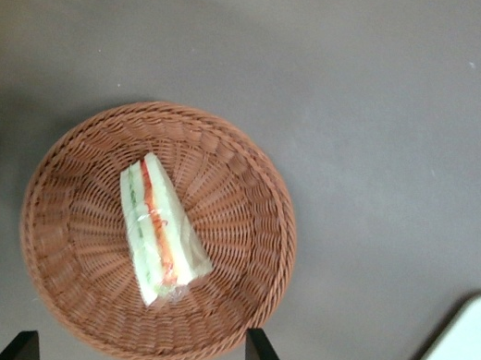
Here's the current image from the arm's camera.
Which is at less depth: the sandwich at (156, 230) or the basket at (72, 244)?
The sandwich.

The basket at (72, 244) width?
28.8 centimeters.

